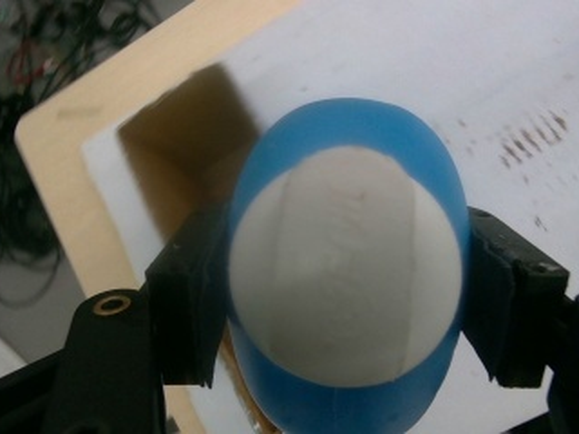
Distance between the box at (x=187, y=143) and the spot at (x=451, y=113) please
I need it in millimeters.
272 mm
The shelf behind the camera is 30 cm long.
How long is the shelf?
30 cm
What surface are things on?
A light wooden table partly covered with white paper.
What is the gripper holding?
It is holding a rounded blue object with a whitish end.
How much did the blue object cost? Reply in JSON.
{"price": null, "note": "can't tell from the photo"}
